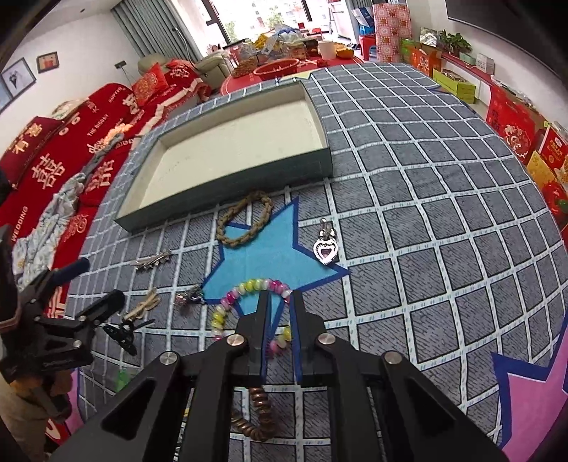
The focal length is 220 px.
Question: Looking at the picture, what's the actual width of the silver heart pendant at (324, 249) (centimetres)? Format: JSON
Answer: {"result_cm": 2.0}

Question: Work out how far the silver heart pendant at (324, 249) is from the camera's viewpoint. [centimetres] Format: JSON
Answer: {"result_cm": 16.6}

